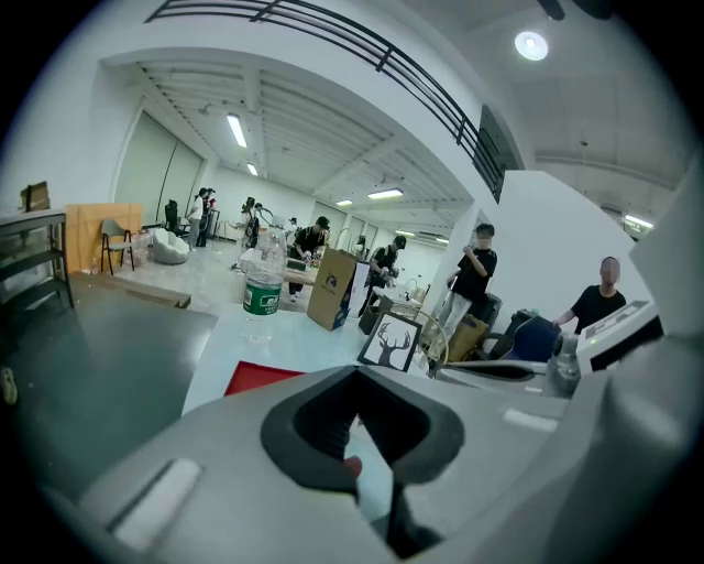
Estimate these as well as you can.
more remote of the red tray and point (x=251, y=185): point (x=251, y=185)
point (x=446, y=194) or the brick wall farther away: no brick wall in this image
